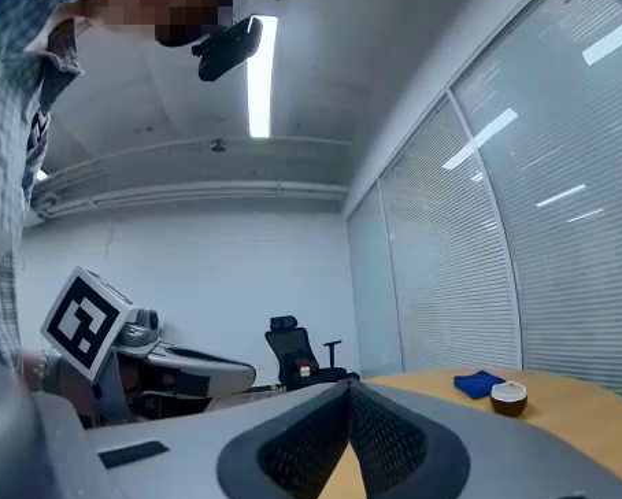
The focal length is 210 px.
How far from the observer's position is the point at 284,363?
6.296 ft

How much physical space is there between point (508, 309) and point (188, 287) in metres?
3.383

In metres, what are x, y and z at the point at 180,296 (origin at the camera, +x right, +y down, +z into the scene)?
(-1.859, 0.601, 2.714)

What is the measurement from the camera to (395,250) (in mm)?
1699

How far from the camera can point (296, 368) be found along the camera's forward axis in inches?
75.30

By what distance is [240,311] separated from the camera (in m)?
2.686

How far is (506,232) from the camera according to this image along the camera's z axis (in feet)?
2.310

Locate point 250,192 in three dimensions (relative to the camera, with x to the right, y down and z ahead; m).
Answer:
(-0.807, -0.751, 2.754)

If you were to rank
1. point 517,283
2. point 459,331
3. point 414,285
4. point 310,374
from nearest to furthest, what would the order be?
1. point 517,283
2. point 459,331
3. point 414,285
4. point 310,374

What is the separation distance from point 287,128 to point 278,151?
0.359 m

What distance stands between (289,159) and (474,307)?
9.695 feet

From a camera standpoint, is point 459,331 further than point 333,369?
No

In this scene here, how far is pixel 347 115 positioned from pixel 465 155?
2.072m

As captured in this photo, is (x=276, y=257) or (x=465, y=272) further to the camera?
(x=276, y=257)

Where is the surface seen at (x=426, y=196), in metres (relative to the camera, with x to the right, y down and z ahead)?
(0.791, -0.395, 1.303)

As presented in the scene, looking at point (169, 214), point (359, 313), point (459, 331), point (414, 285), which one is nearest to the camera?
point (459, 331)

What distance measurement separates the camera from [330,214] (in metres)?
3.164

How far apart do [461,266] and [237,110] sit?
3.140m

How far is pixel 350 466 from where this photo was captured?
0.916 ft

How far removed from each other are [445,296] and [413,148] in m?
1.159

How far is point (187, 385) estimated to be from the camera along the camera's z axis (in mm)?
145

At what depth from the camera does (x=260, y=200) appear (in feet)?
10.518

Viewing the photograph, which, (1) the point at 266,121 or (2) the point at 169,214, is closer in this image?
(1) the point at 266,121
